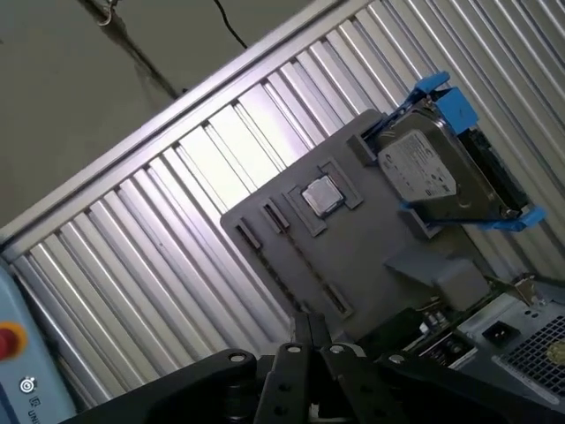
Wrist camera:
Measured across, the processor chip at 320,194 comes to 3.3cm.
